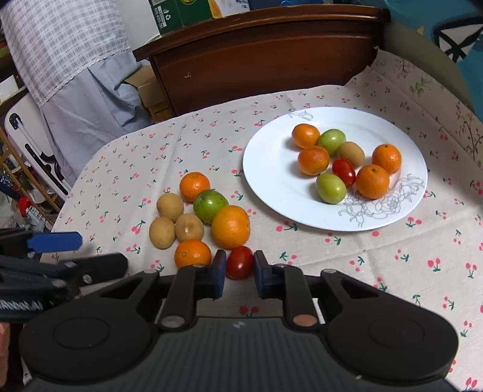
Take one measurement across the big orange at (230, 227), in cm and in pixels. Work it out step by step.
Physical size ≈ 3.1 cm
Endpoints: (211, 227), (250, 227)
Apparent size = 250 − 211 = 39 px
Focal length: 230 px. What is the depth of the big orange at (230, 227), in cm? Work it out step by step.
Depth = focal length × physical size / apparent size = 230 × 3.1 / 39 = 18.3 cm
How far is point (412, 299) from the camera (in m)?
0.11
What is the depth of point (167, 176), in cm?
27.9
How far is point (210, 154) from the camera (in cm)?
29.0
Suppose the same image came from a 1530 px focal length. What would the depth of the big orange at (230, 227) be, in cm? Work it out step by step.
Depth = focal length × physical size / apparent size = 1530 × 3.1 / 39 = 121.6 cm
